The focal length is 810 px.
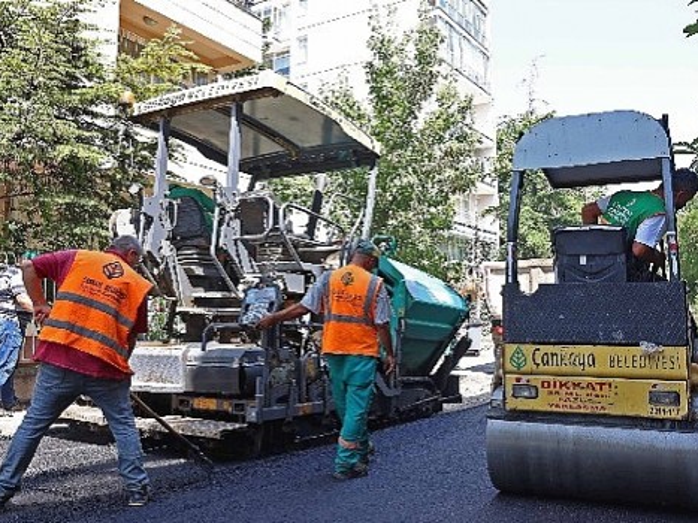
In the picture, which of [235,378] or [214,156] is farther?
[214,156]

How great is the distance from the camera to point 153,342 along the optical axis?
6.59 metres

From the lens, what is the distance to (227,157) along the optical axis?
6761 millimetres

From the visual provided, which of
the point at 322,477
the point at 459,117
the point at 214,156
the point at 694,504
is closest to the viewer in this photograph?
the point at 694,504

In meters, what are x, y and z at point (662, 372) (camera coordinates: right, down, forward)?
(1.69, 0.60, 4.44)

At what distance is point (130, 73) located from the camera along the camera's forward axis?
31.2 feet

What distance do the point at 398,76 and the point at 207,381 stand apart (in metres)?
9.12

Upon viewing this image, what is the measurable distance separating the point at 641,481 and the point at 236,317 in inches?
128

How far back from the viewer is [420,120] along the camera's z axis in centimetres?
1380

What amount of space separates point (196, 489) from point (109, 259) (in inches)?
60.5

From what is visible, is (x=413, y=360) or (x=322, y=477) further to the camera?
(x=413, y=360)

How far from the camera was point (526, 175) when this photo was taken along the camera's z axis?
550 cm

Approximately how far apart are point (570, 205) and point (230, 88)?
2687 cm

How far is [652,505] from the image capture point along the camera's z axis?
15.1ft

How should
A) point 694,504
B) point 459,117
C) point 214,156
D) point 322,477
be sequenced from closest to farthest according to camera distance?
point 694,504 < point 322,477 < point 214,156 < point 459,117

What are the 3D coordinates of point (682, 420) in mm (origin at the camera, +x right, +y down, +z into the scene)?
(1762, 843, 4369)

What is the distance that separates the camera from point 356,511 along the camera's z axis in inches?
176

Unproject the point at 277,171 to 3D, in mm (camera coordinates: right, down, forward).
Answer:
(-719, -905, 8052)

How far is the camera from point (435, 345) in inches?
334

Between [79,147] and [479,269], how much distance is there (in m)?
9.28

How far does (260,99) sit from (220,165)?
142cm

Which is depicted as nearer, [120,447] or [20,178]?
[120,447]

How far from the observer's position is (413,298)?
7.65 m
